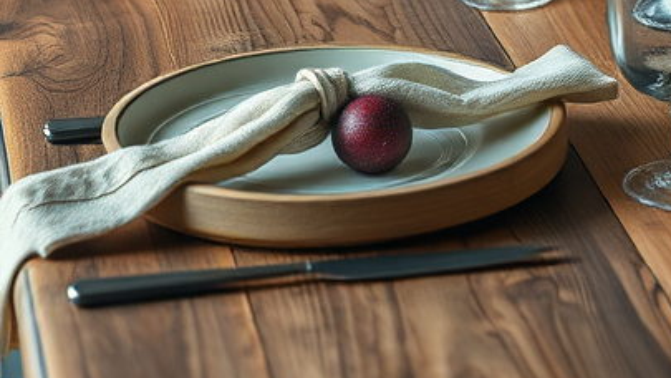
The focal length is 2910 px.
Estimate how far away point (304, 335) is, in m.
1.285
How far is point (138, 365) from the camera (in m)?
1.265
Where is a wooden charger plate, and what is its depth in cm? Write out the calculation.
Pixel: (318, 173)
Endpoints: (105, 143), (555, 169)
Apparent size = sqrt((555 - 105)**2 + (169 - 143)**2) = 451 px
Real size ~ 21.6 cm
Depth = focal length * real size / apparent size = 2910 * 21.6 / 451 = 139.4 cm
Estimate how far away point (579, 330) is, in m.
1.292
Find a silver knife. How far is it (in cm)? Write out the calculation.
Pixel: (304, 272)
Endpoints: (67, 292), (559, 251)
Apparent size = sqrt((559 - 67)**2 + (292 - 251)**2) = 494 px
Real size ~ 22.5 cm
Depth = focal length * real size / apparent size = 2910 * 22.5 / 494 = 132.5 cm
